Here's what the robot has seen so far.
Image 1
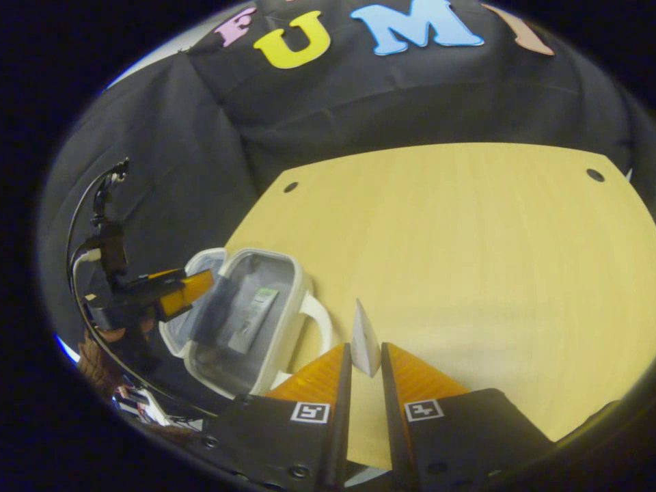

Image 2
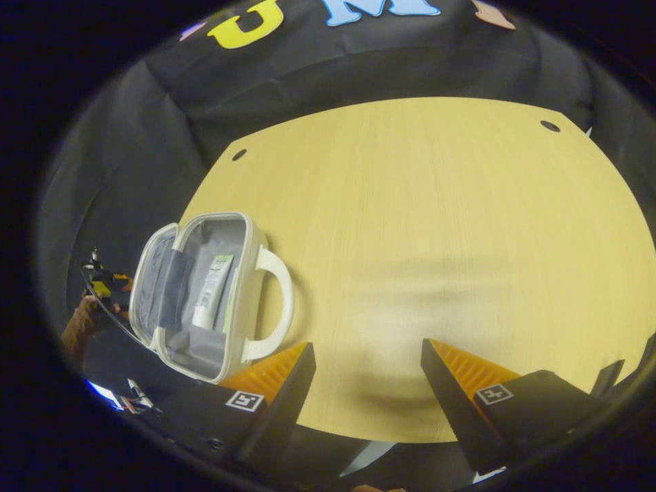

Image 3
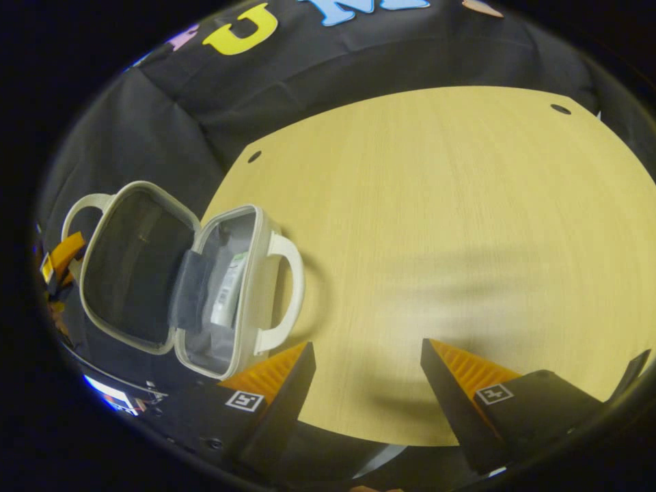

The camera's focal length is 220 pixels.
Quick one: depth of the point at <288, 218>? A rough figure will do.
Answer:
It's roughly 375 millimeters from the lens.
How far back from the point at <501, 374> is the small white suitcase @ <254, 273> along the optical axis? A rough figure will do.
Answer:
Just about 188 millimeters.
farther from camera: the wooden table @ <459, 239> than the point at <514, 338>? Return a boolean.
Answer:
true
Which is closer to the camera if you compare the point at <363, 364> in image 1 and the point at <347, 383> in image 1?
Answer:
Should be the point at <347, 383> in image 1.
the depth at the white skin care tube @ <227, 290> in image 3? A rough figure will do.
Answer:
Its depth is about 335 millimeters.
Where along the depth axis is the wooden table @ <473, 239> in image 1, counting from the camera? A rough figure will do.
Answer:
Looks like 282 millimeters.
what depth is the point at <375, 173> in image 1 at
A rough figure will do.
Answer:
Roughly 507 millimeters.
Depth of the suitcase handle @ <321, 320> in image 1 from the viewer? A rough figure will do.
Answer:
Roughly 271 millimeters from the viewpoint.
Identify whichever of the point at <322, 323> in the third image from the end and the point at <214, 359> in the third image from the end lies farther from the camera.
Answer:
Probably the point at <214, 359> in the third image from the end.
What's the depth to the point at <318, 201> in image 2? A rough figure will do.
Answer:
351 millimeters or so.
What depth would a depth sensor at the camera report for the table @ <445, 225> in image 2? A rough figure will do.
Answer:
It's roughly 250 millimeters from the lens.
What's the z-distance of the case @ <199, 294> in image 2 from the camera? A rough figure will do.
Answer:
The case @ <199, 294> in image 2 sits about 334 millimeters away.
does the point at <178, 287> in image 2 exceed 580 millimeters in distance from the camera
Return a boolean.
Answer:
false
